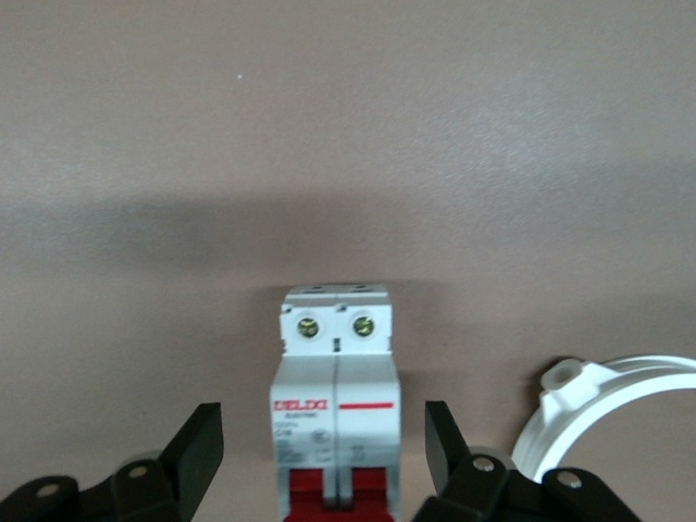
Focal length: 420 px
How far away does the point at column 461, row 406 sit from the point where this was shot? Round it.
Estimated at 18 cm.
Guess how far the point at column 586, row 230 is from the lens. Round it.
The camera is 17 cm from the point at column 586, row 230.
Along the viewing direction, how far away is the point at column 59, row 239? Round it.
17 cm from the camera.
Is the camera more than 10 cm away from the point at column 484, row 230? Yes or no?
yes
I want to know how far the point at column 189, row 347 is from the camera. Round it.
About 18 cm.
